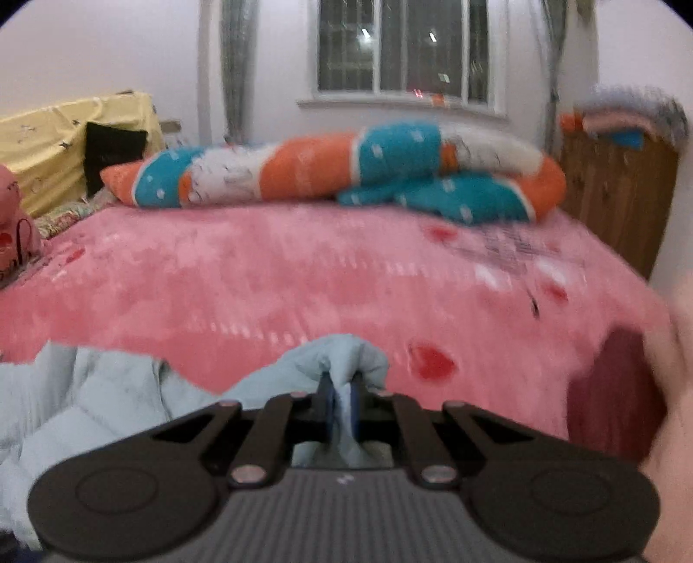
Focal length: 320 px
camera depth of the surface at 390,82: 72.6 in
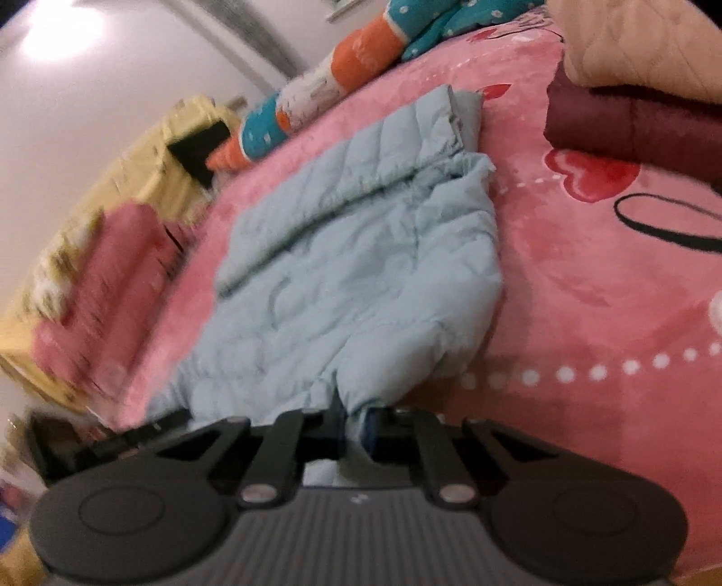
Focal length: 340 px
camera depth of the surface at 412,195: 11.2 in
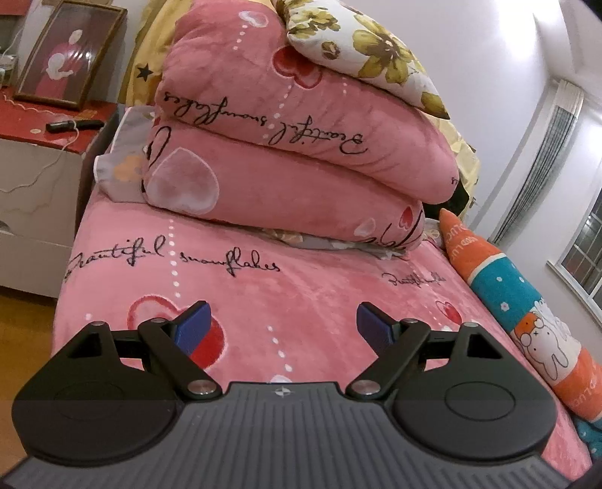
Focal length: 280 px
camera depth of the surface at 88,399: 1.7 in
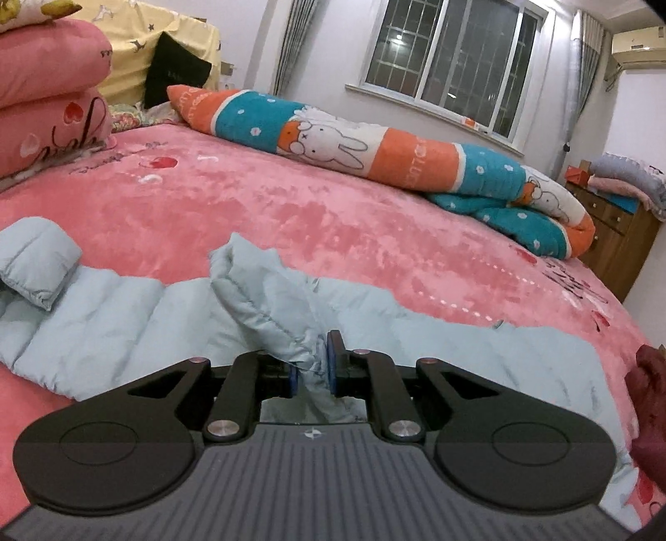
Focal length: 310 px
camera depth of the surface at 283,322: 4.3 in
